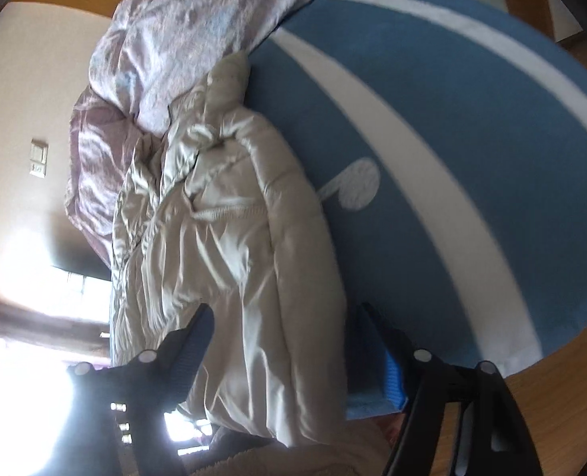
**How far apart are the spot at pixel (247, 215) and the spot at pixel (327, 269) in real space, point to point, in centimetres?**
6.0

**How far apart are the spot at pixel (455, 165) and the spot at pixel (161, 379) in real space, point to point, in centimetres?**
15.9

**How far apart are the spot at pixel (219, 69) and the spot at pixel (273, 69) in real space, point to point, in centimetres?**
7.2

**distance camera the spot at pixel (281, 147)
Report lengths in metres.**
0.167

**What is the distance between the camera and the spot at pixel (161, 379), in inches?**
2.4

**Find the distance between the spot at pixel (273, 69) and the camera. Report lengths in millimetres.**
268

